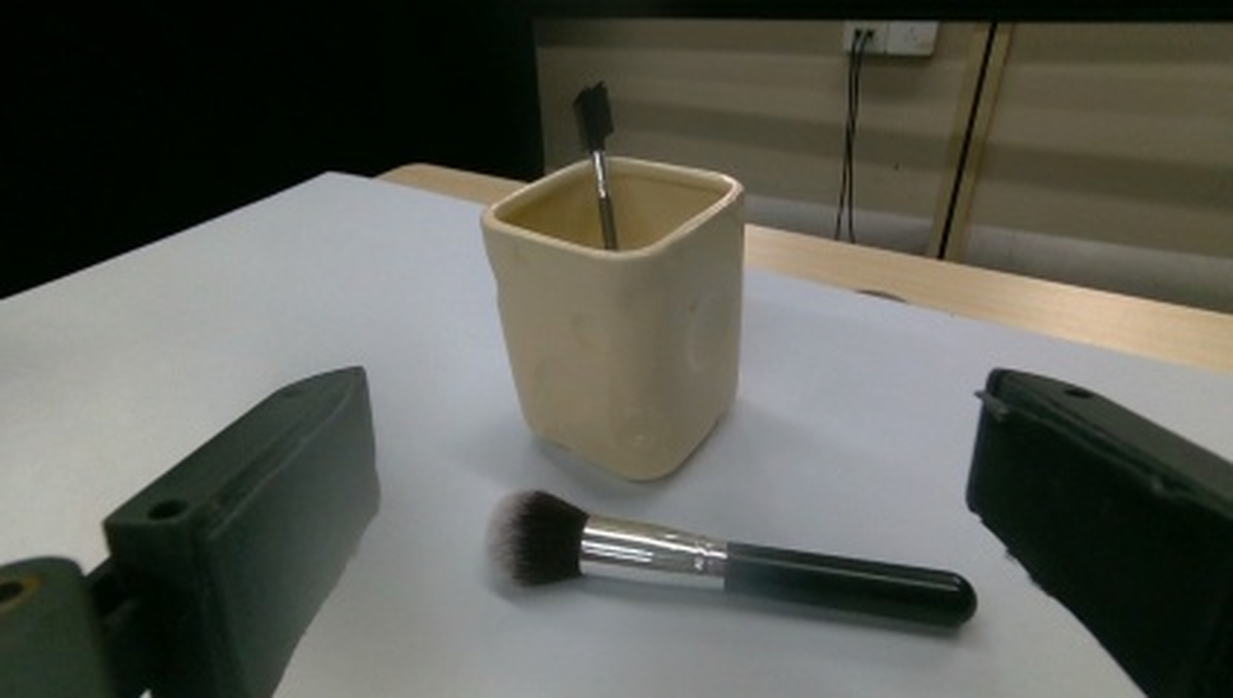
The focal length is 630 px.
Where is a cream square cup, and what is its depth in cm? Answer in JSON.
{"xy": [623, 315], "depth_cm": 21.1}
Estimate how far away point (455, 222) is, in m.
0.511
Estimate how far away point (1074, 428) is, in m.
0.072
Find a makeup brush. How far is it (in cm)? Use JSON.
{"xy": [559, 545], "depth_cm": 22.0}
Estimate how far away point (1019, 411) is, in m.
0.079
